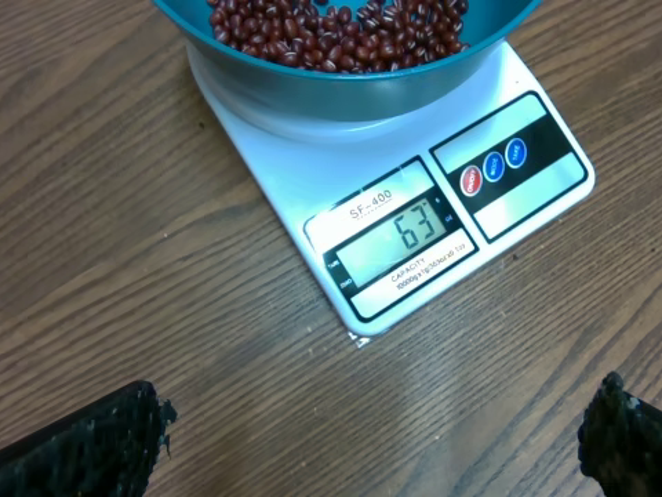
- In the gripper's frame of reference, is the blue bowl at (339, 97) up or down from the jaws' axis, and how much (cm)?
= 5.1 up
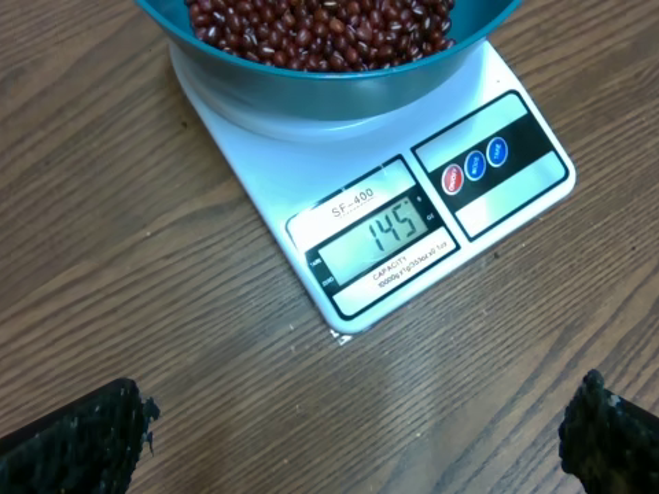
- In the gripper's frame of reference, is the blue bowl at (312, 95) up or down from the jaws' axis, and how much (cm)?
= 5.2 up
